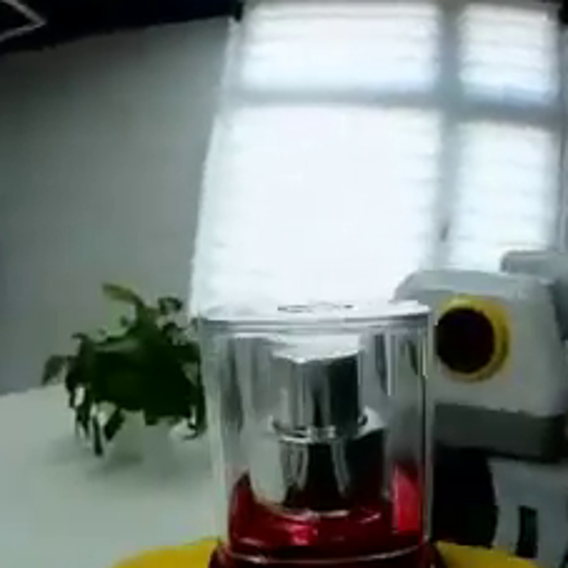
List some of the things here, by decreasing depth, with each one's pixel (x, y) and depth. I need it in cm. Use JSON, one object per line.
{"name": "green potted plant", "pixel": [146, 369], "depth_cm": 97.0}
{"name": "silver metallic object", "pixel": [329, 446], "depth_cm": 7.8}

